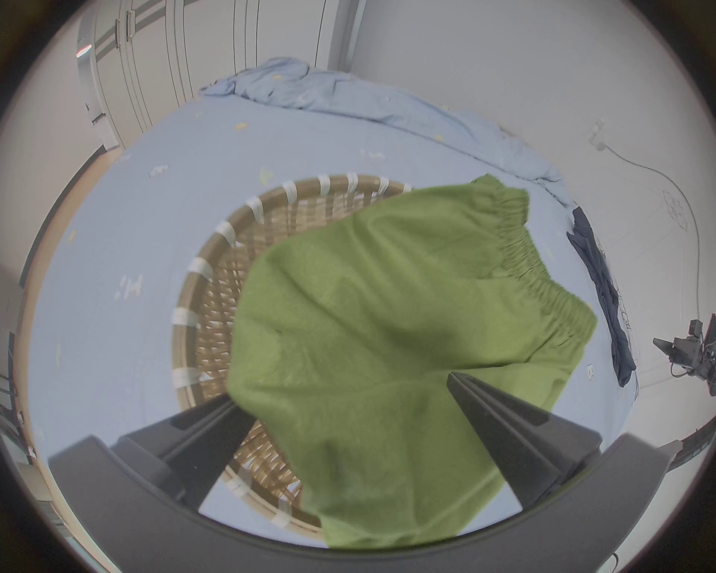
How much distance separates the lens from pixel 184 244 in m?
0.18

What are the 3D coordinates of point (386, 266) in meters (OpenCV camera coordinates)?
(0.018, -0.012, 0.122)

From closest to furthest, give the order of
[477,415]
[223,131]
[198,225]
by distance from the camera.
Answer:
1. [477,415]
2. [198,225]
3. [223,131]

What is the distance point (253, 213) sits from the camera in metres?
0.12

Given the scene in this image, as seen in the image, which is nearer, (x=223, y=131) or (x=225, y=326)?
(x=225, y=326)

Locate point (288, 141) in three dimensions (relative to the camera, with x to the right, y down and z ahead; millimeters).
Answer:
(-128, -264, 291)

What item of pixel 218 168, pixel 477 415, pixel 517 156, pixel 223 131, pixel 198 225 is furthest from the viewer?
pixel 517 156

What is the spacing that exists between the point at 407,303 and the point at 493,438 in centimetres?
8.3

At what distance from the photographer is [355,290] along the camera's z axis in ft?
0.37

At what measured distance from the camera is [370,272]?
0.12 meters

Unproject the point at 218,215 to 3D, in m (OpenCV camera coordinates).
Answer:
(-0.175, -0.090, 0.202)

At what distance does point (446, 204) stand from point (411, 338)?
104 mm

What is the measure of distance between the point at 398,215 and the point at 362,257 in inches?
1.61

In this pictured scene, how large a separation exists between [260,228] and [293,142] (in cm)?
27.3

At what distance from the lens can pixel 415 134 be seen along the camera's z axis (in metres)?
0.42

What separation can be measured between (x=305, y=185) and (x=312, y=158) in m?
0.19

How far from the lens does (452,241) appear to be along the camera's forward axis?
13.3cm

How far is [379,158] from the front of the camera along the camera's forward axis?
1.035 ft

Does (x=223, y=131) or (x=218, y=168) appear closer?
(x=218, y=168)

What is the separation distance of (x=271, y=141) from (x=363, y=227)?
0.32 metres

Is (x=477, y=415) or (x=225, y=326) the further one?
(x=225, y=326)

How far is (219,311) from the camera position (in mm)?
98

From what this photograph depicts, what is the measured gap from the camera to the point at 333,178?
0.491 ft
